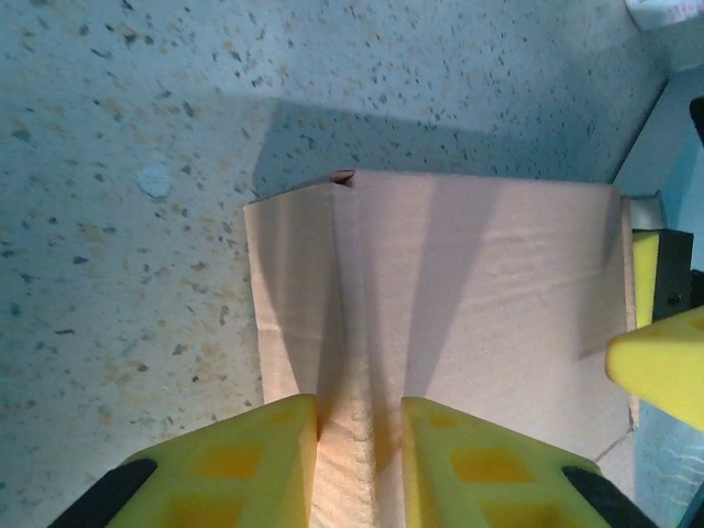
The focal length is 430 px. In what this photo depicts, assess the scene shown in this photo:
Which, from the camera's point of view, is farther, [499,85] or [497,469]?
[499,85]

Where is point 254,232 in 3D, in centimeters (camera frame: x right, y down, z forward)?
(-2.5, -0.8, 11.0)

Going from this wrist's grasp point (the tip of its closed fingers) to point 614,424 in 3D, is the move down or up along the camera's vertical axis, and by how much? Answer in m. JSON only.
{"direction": "down", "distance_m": 0.029}

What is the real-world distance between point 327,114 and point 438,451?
0.10 metres

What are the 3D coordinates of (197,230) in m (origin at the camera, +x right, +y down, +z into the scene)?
(-0.039, -0.008, 0.107)

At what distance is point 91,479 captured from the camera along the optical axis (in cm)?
9.1

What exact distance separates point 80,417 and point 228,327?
3.7 centimetres

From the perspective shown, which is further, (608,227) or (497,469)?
(608,227)

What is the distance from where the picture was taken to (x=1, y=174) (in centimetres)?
8.2

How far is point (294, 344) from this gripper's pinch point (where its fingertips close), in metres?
0.02

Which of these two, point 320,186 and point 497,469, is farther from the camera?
point 320,186

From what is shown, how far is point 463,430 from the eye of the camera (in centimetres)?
7.3

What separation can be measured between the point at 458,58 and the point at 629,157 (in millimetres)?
181

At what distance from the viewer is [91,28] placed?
92 millimetres

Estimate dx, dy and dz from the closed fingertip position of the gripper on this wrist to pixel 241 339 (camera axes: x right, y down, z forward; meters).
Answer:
(-0.031, -0.014, 0.020)

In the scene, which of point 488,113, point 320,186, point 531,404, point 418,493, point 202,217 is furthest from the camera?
point 488,113

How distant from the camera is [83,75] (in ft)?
0.30

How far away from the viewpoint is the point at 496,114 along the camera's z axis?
19.3 cm

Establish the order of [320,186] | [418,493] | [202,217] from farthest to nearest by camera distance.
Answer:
[202,217] → [320,186] → [418,493]

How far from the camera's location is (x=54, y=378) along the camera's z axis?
0.286ft

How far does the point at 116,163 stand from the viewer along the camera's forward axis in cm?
9.5

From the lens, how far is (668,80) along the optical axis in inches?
14.32

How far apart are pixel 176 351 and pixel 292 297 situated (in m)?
0.03

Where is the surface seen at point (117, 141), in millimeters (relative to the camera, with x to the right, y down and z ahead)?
(-53, -27, 95)

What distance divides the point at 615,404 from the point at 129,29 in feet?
0.67

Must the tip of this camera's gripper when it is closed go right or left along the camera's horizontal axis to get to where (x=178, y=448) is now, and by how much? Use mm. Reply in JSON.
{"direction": "left", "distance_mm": 29}

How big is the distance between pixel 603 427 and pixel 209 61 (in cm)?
18.3
